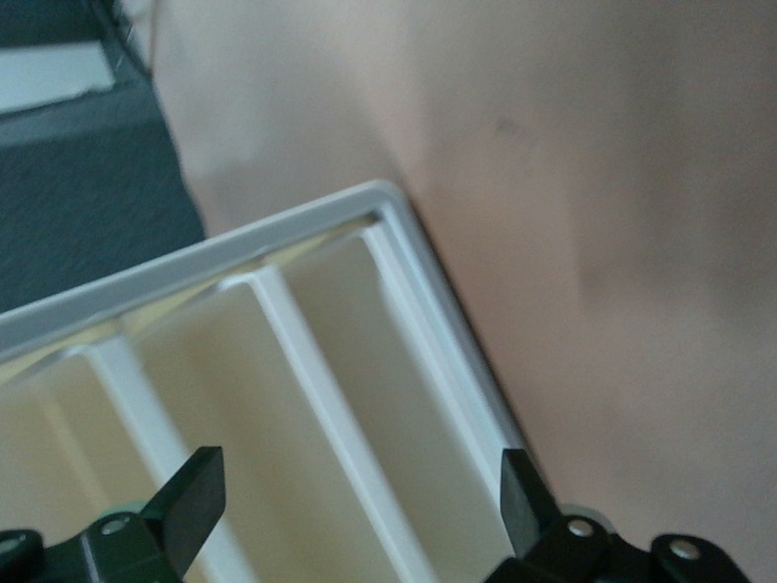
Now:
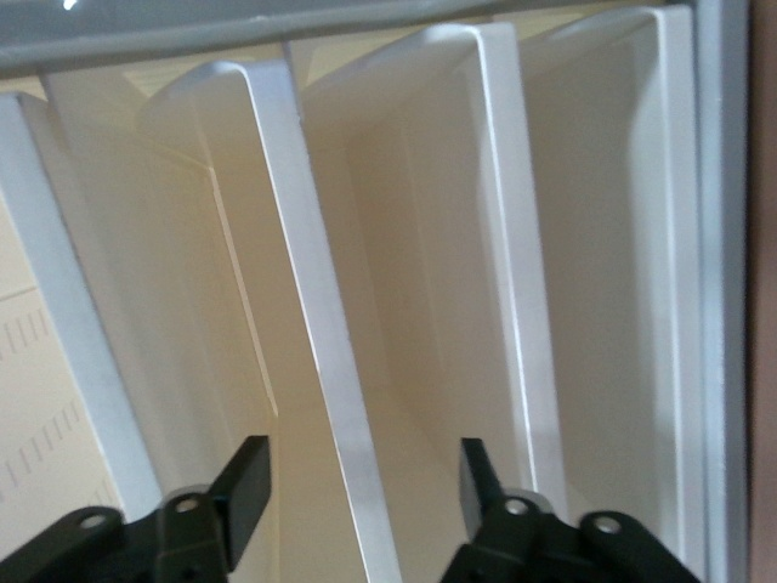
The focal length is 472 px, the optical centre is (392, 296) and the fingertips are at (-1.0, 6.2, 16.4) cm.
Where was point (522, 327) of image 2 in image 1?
[353, 457]
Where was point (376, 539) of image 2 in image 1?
out of view
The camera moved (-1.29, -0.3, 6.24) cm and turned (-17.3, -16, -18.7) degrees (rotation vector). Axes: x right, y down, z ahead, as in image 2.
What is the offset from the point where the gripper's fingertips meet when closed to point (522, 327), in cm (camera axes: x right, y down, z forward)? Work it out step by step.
Same point in image 1: (353, 457)
Lens distortion: small
Corrected for the turn = (353, 457) rotated by (17.3, 16, 18.7) degrees = (458, 312)
Disparity in x = 458 − 522 = -64 px
Pixels from centre = 458 − 392 = 66 px
Depth = (focal length × move right − pixels from centre × move ahead) ÷ disparity = (472 × (-1.29) − 66 × 6.24) ÷ (-64) = (-608.88 − 411.84) ÷ (-64) = -1020.72 ÷ (-64) = 15.9 cm
Right of the camera = (x − centre x) × depth ÷ focal length = (522 − 392) × 15.9 ÷ 472 = 4.4 cm
Down from the camera = (y − centre y) × depth ÷ focal length = (327 − 296) × 15.9 ÷ 472 = 1.0 cm
From the fingertips = (right, down, depth) − fingertips = (4.4, 1.0, 15.9) − (-1.0, 6.2, 16.4) = (5.4, -5.2, -0.5) cm
Between the fingers? no
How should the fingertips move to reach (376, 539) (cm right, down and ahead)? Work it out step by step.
Same point in image 1: out of view, so can't triangulate
Depth ≈ 15.5 cm
Right of the camera = (x − centre x) × depth ÷ focal length = (376 − 392) × 15.5 ÷ 472 = -0.5 cm
Down from the camera = (y − centre y) × depth ÷ focal length = (539 − 296) × 15.5 ÷ 472 = 8.0 cm
From the fingertips = (right, down, depth) − fingertips = (-0.5, 8.0, 15.5) − (-1.0, 6.2, 16.4) = (0.5, 1.8, -0.9) cm
Between the fingers? maybe
